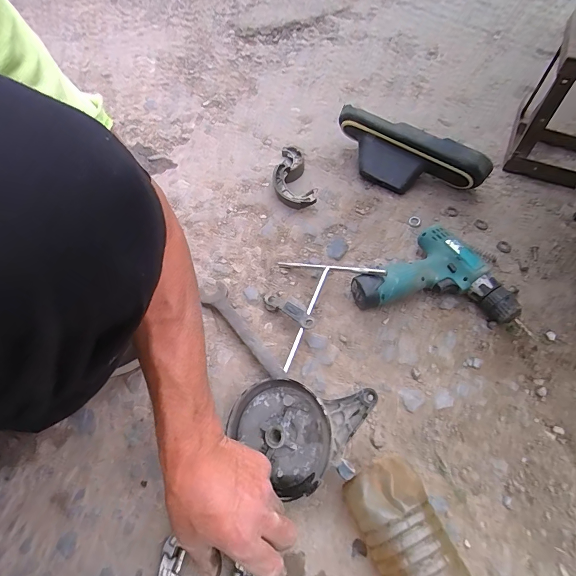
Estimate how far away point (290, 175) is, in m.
0.67
